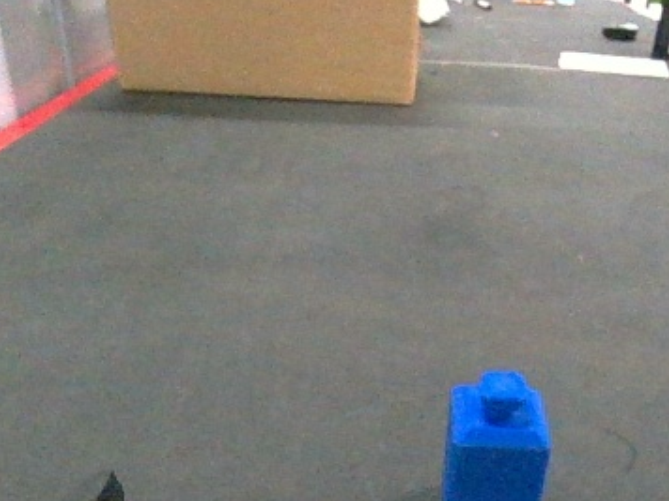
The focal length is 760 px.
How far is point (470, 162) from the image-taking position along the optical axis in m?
0.96

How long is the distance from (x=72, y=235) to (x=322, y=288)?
0.856 feet

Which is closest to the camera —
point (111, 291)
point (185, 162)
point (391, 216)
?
point (111, 291)

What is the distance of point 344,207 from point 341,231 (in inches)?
2.60

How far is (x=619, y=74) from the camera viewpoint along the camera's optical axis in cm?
149.2

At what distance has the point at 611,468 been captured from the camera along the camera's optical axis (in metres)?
0.42

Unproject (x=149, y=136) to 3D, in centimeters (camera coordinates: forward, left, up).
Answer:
(103.9, 24.0, 14.7)

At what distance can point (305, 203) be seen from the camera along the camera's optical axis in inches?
32.42

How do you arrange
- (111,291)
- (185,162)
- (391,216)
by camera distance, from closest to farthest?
(111,291)
(391,216)
(185,162)

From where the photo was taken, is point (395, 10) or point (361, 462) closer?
point (361, 462)

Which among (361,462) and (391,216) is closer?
(361,462)

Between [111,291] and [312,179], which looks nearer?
[111,291]

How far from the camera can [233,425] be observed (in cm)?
47.0

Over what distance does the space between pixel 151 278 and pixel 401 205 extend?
0.29 m

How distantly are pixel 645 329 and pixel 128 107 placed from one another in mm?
846

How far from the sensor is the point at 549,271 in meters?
0.67

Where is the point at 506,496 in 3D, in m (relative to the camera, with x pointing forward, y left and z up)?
(0.352, -0.083, -0.119)

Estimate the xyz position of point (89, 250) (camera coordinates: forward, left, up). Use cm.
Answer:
(71.4, 22.2, -0.2)

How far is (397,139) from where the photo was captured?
3.401 ft

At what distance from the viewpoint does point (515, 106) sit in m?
1.23

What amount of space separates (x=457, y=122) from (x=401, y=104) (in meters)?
0.12

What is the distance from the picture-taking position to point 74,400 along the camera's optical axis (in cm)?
49.6

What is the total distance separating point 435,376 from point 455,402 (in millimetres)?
149
